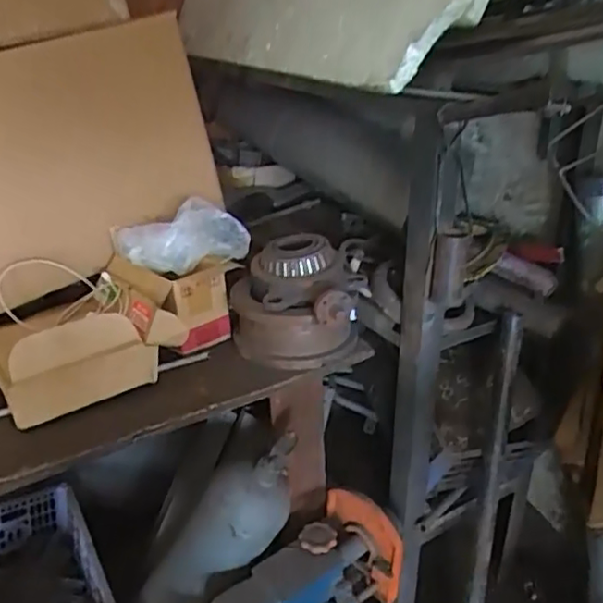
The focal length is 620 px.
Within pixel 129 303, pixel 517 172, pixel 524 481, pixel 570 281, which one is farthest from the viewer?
pixel 524 481

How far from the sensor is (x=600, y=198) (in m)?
1.045

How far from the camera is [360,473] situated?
1.471 m

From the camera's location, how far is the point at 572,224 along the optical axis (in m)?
1.110

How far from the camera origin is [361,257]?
120.5cm

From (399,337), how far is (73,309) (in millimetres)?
585

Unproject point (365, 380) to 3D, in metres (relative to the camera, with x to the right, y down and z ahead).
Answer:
(0.154, 0.189, 1.491)

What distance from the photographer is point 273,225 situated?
1569 millimetres

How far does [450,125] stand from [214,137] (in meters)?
1.026

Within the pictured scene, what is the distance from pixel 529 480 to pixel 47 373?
1139 millimetres

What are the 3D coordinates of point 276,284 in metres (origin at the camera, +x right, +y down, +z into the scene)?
(-0.041, -0.028, 1.034)

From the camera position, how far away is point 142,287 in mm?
1092

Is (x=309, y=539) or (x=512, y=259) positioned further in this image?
(x=512, y=259)

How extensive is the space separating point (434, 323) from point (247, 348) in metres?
0.321

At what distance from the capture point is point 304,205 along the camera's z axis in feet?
5.211

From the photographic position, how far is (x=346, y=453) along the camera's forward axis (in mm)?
1497

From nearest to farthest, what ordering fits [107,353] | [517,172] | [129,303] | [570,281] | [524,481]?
1. [107,353]
2. [129,303]
3. [570,281]
4. [517,172]
5. [524,481]

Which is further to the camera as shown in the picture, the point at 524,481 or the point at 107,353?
the point at 524,481

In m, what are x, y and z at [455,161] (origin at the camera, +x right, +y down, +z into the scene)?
(0.229, -0.208, 0.924)

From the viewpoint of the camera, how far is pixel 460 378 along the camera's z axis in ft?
4.538

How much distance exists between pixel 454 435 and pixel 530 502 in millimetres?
364

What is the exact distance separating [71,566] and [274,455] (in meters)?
0.663

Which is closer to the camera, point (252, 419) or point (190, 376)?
point (190, 376)
